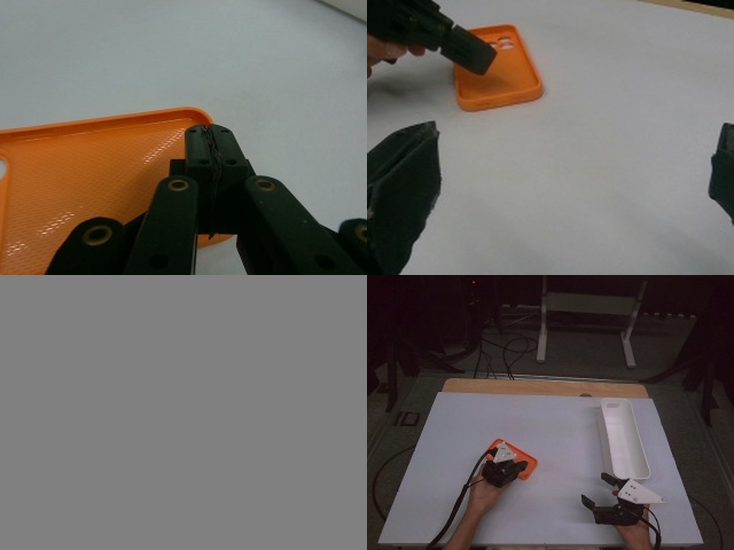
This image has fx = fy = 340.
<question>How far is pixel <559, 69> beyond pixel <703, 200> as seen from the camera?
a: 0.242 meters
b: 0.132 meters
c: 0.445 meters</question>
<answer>b</answer>
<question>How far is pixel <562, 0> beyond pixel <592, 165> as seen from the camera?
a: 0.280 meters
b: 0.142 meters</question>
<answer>a</answer>
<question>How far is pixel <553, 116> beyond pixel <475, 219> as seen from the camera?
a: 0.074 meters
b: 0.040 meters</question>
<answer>a</answer>
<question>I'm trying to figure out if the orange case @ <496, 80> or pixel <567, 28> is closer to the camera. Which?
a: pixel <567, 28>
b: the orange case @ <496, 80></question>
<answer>b</answer>
